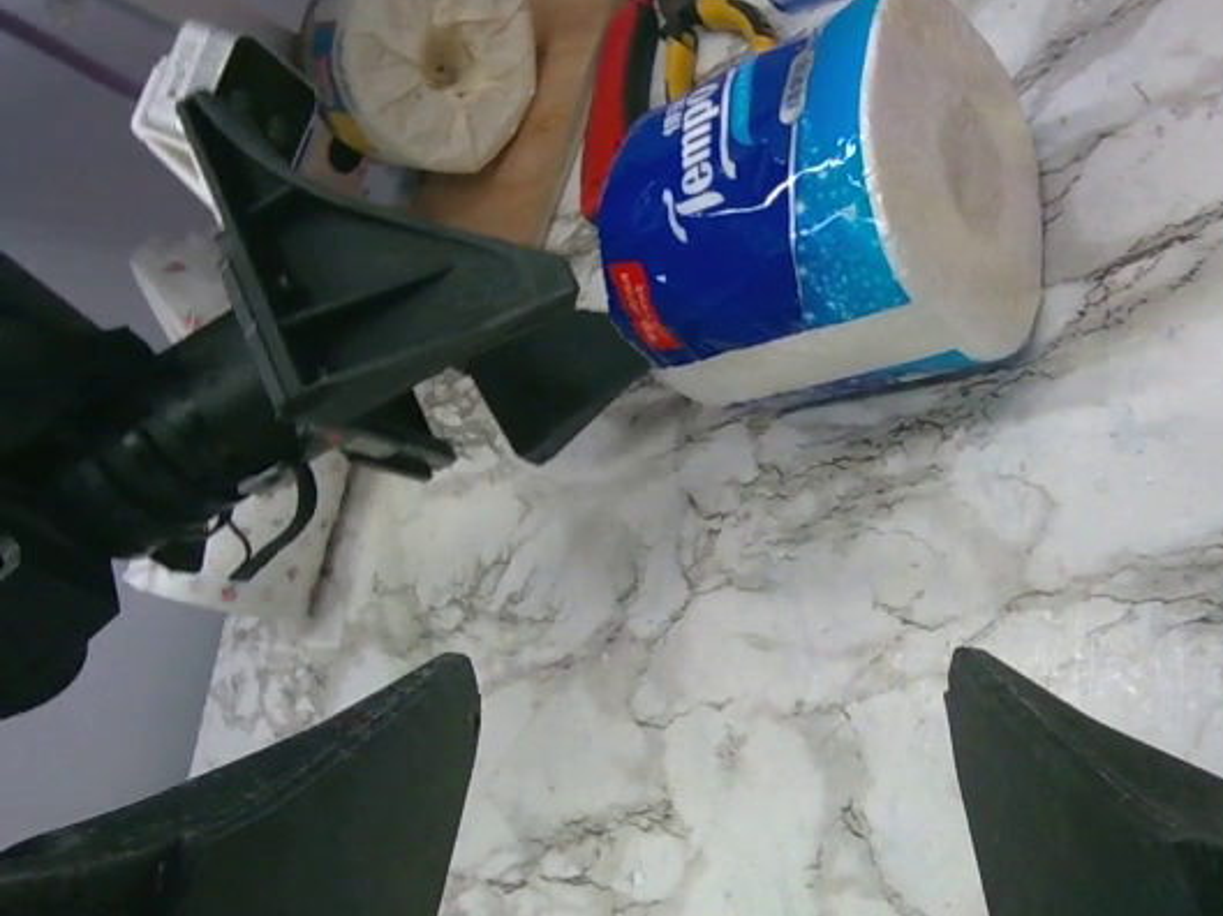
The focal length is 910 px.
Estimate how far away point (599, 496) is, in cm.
43.6
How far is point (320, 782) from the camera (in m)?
0.093
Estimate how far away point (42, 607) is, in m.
0.297
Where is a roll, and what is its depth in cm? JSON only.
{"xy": [819, 223], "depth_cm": 24.1}
